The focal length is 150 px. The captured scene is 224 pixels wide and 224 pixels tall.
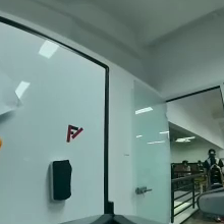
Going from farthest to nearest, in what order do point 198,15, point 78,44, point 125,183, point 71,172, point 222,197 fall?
point 198,15 → point 78,44 → point 125,183 → point 71,172 → point 222,197

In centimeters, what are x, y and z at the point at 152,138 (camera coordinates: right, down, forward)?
(56.8, 37.2, 209.9)

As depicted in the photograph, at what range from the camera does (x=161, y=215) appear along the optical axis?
1830mm

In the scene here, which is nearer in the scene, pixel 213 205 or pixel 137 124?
pixel 213 205

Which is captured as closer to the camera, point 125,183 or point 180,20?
point 125,183

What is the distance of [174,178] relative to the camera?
2.329 metres

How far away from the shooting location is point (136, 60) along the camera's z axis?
264.5cm

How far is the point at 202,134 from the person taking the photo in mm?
2293

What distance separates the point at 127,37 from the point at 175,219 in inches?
141.54

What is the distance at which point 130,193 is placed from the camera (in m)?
1.534

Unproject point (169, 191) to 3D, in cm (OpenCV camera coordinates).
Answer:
(91.3, 123.0, 210.5)

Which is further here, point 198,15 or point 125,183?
point 198,15

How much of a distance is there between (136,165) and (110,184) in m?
0.477

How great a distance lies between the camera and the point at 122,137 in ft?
5.557

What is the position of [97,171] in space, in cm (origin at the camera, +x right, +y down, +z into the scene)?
(-5.4, 21.3, 52.1)

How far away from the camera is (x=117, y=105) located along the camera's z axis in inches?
70.16

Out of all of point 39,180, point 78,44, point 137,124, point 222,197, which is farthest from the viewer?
point 137,124

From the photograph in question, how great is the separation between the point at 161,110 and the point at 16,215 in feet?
8.084

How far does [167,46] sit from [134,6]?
3.112 feet

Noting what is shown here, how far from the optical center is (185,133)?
8.232ft

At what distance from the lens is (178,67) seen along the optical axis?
2.516 meters

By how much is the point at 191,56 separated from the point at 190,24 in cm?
60.9

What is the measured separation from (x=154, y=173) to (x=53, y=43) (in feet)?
6.372
